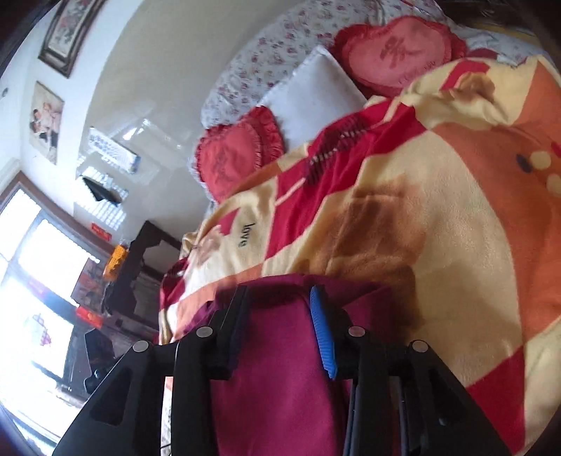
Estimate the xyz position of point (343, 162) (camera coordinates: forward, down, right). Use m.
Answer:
(0.266, -0.097, 0.083)

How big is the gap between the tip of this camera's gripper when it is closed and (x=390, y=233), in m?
0.106

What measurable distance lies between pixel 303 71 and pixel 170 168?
110.3 centimetres

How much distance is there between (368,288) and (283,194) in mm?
269

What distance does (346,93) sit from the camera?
0.503 meters

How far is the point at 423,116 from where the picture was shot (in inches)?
8.06

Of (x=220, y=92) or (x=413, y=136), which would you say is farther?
(x=220, y=92)

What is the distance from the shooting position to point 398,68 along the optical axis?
38.4 cm

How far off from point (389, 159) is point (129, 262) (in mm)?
1749

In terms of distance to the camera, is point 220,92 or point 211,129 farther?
point 211,129

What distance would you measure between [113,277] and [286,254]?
167.0 centimetres

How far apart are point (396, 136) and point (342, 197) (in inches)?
4.16

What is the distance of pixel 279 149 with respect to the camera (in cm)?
59.4

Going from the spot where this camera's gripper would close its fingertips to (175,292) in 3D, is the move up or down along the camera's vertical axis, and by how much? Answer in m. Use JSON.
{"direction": "down", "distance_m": 0.119}

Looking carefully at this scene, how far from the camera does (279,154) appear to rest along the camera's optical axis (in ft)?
1.956

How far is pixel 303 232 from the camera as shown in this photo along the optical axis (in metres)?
0.253

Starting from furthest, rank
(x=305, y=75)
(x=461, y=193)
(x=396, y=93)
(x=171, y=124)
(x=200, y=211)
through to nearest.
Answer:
(x=200, y=211), (x=171, y=124), (x=305, y=75), (x=396, y=93), (x=461, y=193)

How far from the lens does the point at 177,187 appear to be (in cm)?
138.9

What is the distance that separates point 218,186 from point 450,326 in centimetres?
77.5

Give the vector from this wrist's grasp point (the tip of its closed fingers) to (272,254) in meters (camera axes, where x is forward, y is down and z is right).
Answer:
(0.157, -0.011, -0.012)

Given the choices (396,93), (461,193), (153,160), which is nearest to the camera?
(461,193)

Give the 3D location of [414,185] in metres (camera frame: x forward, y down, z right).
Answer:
(0.165, -0.046, 0.121)

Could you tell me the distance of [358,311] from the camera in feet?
0.416

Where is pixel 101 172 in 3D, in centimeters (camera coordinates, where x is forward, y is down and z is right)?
(122.6, -50.3, -144.3)

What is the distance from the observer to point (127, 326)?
165.4 centimetres

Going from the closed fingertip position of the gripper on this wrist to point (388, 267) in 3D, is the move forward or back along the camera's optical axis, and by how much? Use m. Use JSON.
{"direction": "forward", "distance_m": 0.023}

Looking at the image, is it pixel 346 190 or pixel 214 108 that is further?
pixel 214 108
